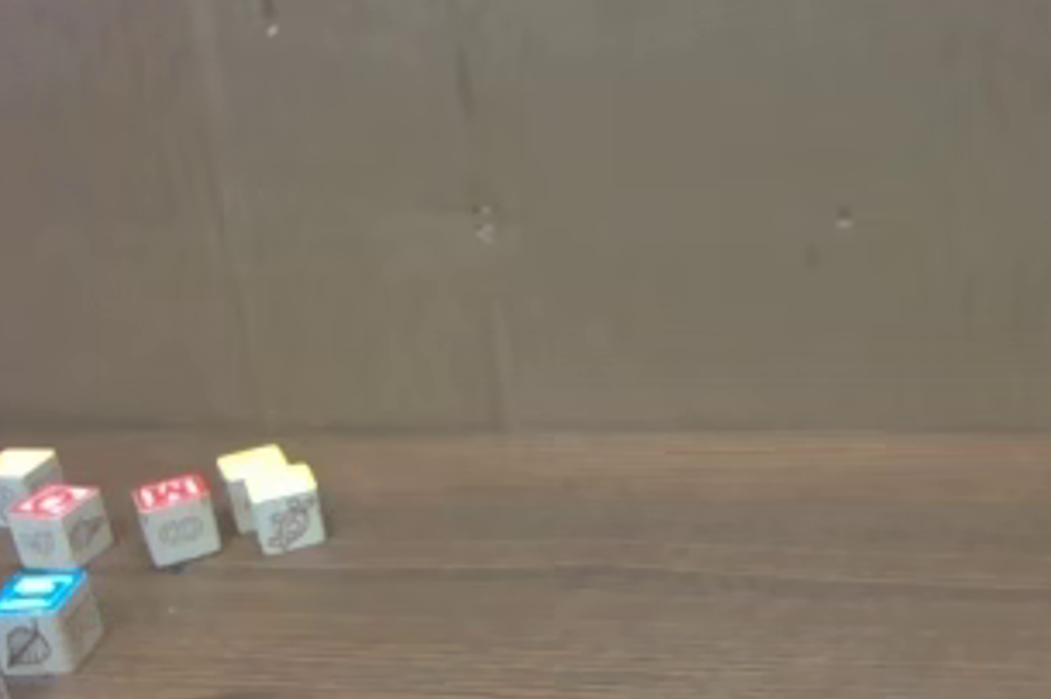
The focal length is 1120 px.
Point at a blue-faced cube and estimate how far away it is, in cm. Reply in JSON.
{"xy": [39, 614], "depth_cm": 43.1}
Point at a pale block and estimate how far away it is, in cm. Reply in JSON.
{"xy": [18, 473], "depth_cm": 54.9}
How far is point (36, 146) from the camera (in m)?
0.61
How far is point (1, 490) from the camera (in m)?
0.55
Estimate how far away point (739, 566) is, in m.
0.49
